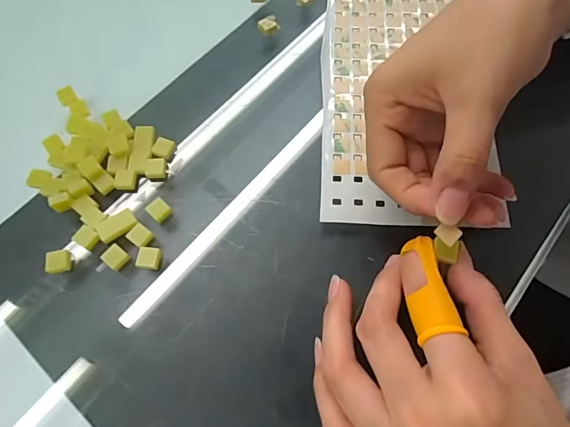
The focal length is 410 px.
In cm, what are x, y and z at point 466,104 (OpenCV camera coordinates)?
(7.4, -4.4, 16.5)

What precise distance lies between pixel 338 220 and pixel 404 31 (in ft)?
0.484

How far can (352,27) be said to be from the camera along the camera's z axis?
0.914ft

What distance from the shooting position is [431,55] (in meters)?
0.174

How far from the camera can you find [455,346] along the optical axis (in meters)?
0.155

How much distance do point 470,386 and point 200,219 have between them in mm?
919

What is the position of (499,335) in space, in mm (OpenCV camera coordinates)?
(92, 53, 177)

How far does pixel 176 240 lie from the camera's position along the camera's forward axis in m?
0.989

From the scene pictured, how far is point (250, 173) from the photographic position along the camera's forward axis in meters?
1.090

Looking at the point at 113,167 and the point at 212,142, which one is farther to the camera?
the point at 212,142

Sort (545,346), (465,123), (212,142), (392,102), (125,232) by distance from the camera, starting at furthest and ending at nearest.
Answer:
(212,142) > (545,346) > (125,232) > (392,102) > (465,123)

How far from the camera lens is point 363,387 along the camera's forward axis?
0.541 ft

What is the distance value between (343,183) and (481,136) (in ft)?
0.277

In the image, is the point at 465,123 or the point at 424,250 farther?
the point at 424,250

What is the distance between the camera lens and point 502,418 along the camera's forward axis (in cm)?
13.9

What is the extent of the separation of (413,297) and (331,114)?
0.420 ft

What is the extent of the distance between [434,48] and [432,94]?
0.76 inches

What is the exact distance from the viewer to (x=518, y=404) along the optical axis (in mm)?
148

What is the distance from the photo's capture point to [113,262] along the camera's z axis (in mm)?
214

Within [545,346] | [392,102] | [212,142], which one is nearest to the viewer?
[392,102]

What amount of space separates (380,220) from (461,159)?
6.7 centimetres

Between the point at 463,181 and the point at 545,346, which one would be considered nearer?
the point at 463,181

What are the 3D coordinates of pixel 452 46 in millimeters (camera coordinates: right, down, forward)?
(71, -71, 169)
